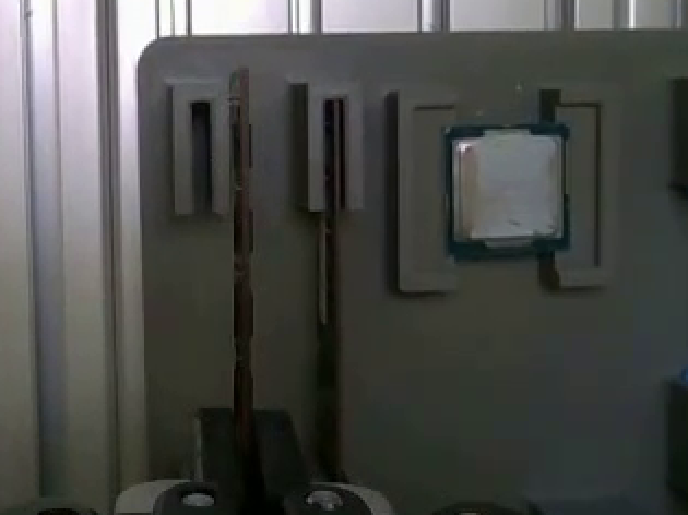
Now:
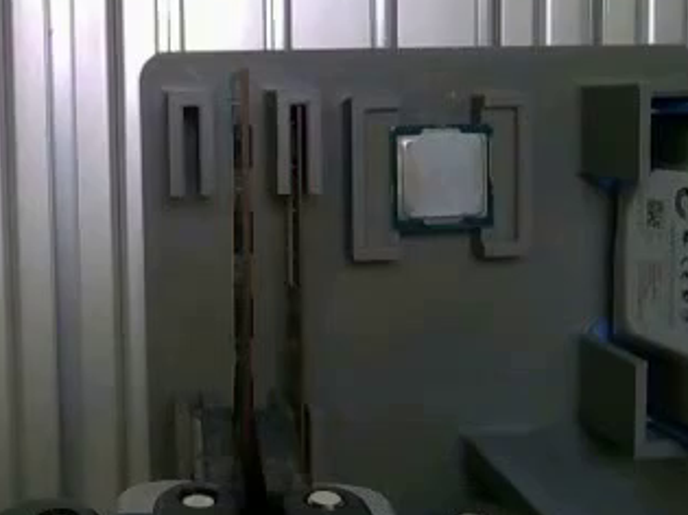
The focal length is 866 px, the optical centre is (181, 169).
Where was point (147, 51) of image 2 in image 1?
[146, 35]
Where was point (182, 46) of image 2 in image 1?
[188, 29]
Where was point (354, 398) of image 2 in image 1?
[398, 457]
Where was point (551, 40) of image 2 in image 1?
[636, 24]
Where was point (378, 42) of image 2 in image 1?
[426, 25]
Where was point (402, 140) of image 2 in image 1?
[460, 144]
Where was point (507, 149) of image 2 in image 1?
[587, 155]
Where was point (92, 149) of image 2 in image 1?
[79, 153]
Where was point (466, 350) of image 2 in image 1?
[533, 399]
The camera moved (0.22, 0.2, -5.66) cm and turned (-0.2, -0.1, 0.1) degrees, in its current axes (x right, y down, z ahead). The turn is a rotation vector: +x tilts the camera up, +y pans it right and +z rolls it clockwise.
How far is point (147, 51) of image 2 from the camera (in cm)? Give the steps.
Same point in image 1: (146, 35)
Lens distortion: small
Without the rotation = (146, 35) rotated by (0.2, 0.1, -0.1) degrees = (147, 32)
Parallax in y = 32 - 51 = -19 px
Pixels from centre = 32 - 169 = -137 px
Depth = (focal length · move down - pixels from centre · move ahead) / parallax = (866 · 0.2 - (-137) · (-5.66)) / (-19) = (173.2 - 775.42) / (-19) = -602.22 / (-19) = 31.7 cm
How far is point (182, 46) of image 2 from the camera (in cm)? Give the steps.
Same point in image 1: (188, 29)
Lens distortion: small
Without the rotation = (188, 29) rotated by (0.2, 0.1, -0.1) degrees = (189, 26)
Parallax in y = 26 - 46 = -20 px
Pixels from centre = 26 - 169 = -143 px
Depth = (focal length · move down - pixels from centre · move ahead) / parallax = (866 · 0.2 - (-143) · (-5.66)) / (-20) = (173.2 - 809.38) / (-20) = -636.18 / (-20) = 31.8 cm
